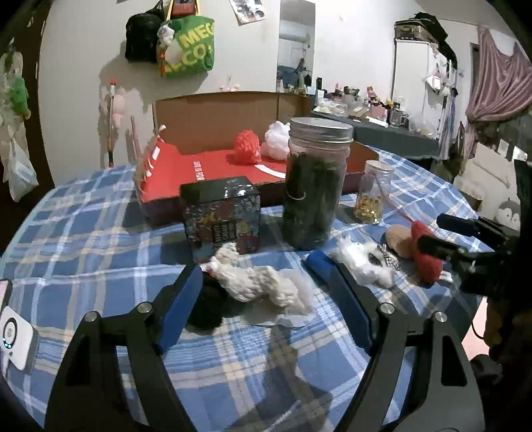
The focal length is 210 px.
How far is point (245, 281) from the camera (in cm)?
13.6
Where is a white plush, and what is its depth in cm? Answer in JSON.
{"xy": [362, 263], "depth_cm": 15.2}
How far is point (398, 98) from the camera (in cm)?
148.9
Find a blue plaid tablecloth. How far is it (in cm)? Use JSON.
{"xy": [100, 239], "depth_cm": 19.4}
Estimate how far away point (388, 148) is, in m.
0.994
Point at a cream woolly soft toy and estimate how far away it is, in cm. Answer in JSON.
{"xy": [263, 282], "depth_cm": 13.5}
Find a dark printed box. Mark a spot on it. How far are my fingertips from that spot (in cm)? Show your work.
Where the fingertips would meet: at (263, 265), depth ≈ 13.1 cm
Dark printed box: at (221, 216), depth ≈ 16.7 cm
Forward = object depth - fingertip depth = 16.7 - 13.1 = 3.6 cm
Right of the fingertips ≈ -3.5 cm
Down from the fingertips ≈ -3.1 cm
Straight-line distance = √(forward² + right² + down²) = √(3.6² + (-3.5)² + (-3.1)²) = 5.9 cm
